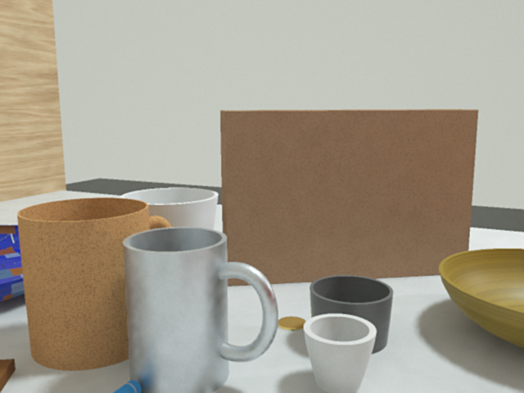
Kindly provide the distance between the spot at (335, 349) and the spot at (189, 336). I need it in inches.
3.4
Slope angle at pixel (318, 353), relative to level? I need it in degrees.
79
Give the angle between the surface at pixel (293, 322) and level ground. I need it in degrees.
0
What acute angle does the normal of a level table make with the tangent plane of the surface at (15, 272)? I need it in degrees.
90
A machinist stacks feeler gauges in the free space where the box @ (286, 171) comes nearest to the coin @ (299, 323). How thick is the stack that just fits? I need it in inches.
3.3
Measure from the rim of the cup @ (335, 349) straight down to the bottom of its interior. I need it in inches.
1.4
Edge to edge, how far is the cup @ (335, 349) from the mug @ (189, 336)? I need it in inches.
0.8
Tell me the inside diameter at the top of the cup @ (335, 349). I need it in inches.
1.5
